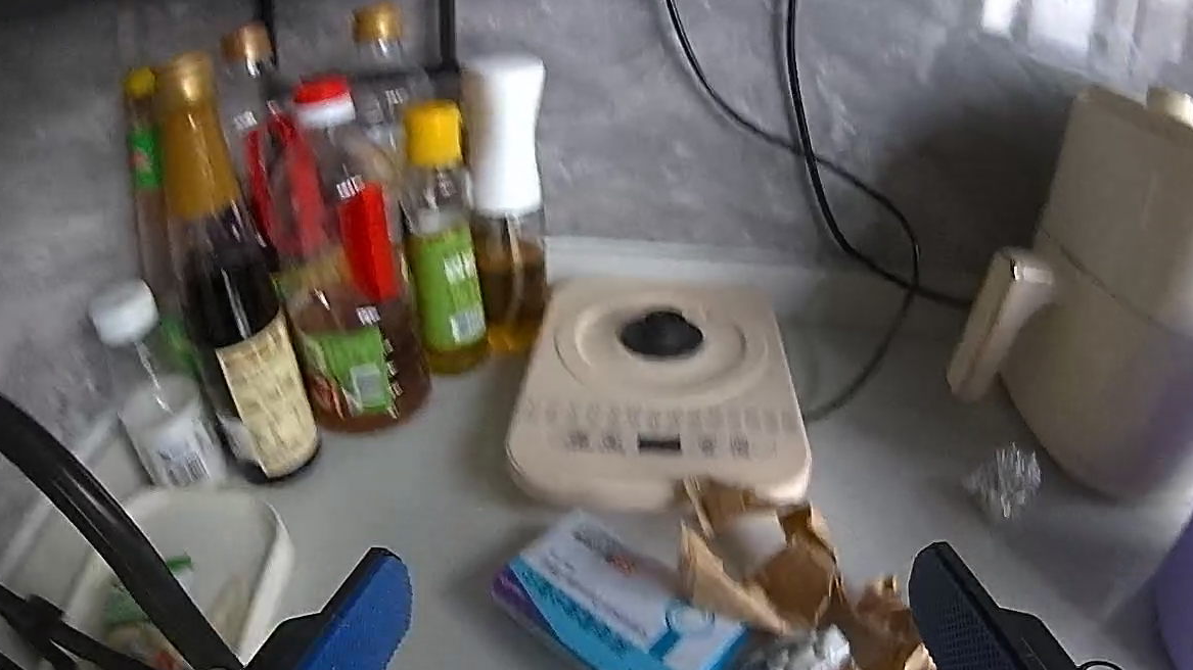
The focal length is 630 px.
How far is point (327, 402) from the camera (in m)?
0.358
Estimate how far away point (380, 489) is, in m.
0.339
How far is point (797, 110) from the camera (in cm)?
42.6
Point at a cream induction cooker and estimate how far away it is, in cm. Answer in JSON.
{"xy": [648, 388], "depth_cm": 38.9}
